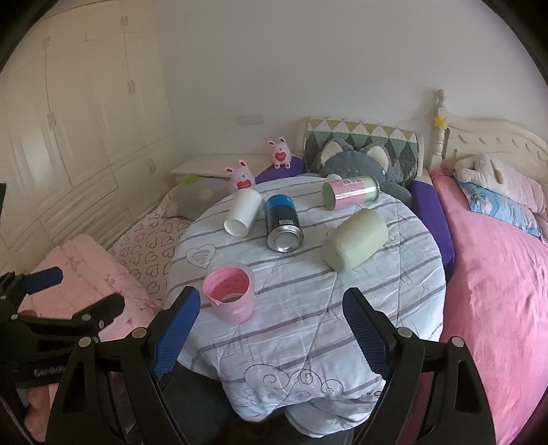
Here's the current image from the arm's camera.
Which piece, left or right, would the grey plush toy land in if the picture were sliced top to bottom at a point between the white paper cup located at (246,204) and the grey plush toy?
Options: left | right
right
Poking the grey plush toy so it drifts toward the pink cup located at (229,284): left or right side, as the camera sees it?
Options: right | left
right
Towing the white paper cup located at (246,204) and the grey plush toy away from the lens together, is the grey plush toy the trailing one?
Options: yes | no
no
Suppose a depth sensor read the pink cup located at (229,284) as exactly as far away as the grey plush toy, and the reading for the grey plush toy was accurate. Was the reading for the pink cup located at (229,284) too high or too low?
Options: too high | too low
too high
